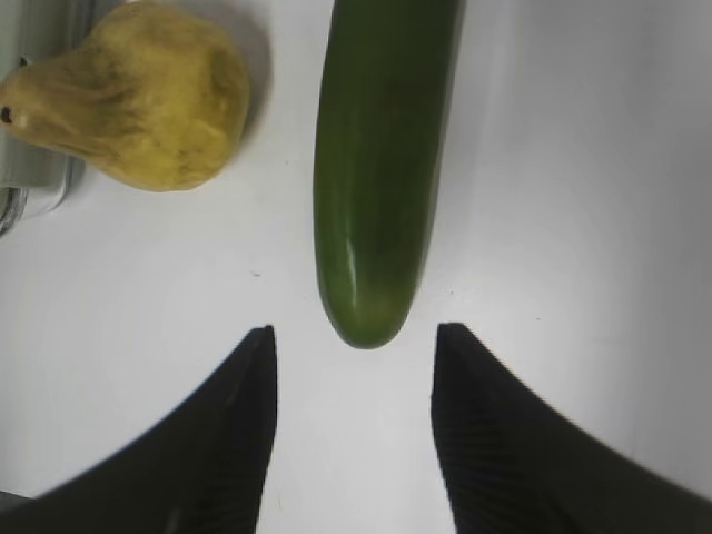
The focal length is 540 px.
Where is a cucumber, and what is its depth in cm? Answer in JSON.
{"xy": [389, 52], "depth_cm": 18.8}
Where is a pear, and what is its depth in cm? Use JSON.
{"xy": [147, 102], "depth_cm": 19.1}
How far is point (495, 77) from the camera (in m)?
0.214
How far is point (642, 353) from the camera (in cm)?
21.3
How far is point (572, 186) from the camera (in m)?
0.212
